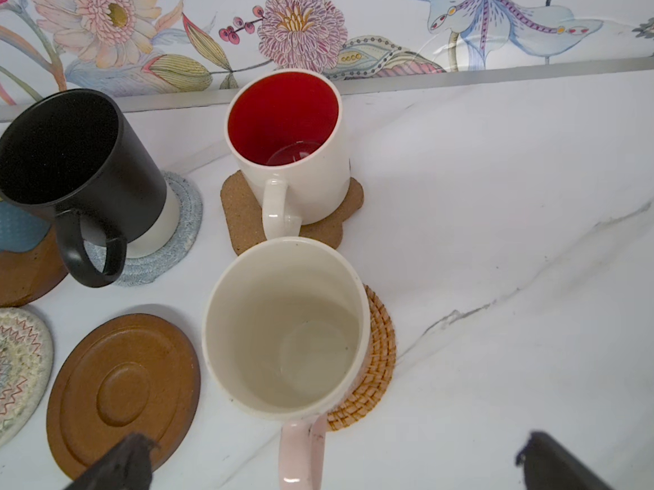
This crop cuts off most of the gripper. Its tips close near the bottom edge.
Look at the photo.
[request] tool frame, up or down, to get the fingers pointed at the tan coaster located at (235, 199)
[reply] down
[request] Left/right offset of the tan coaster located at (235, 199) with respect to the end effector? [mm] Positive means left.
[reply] 90
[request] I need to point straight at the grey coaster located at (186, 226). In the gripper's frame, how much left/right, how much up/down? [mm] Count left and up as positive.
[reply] [131, -47]
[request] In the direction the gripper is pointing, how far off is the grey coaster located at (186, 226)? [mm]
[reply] 237
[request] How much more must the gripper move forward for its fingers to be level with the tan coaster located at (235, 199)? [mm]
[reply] 252
